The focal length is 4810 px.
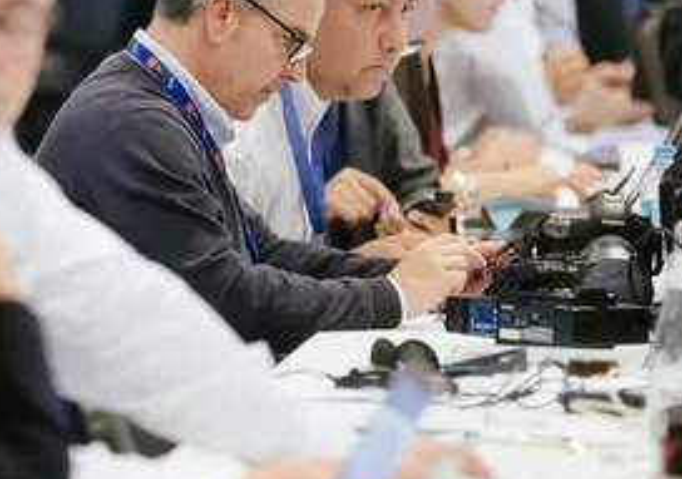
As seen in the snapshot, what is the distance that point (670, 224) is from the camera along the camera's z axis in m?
6.42

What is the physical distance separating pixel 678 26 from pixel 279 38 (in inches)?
158

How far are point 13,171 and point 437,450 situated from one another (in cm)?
52

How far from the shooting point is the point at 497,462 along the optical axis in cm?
493

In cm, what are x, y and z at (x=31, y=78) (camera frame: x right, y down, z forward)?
(-29, -15, 457)

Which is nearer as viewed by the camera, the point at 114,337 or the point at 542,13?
the point at 114,337

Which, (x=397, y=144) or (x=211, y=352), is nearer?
(x=211, y=352)

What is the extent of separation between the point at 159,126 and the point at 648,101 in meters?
4.72

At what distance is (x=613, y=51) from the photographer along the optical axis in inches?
523

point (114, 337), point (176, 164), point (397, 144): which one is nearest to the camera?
point (114, 337)

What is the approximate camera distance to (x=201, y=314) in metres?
4.82

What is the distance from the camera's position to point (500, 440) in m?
5.13

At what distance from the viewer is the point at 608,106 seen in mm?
11304

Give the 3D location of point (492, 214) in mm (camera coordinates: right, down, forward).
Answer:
(254, -42, 8037)

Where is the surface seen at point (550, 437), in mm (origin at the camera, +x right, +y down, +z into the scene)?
(225, 213, 5172)

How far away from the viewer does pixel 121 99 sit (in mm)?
6615

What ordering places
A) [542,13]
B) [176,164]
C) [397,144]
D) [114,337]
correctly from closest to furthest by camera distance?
[114,337]
[176,164]
[397,144]
[542,13]

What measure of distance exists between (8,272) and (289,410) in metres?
0.64

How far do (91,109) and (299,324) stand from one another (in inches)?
16.3

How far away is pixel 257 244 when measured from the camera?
24.0ft

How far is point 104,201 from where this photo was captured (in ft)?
21.6

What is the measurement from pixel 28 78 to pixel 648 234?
2056mm

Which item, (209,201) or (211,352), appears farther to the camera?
(209,201)
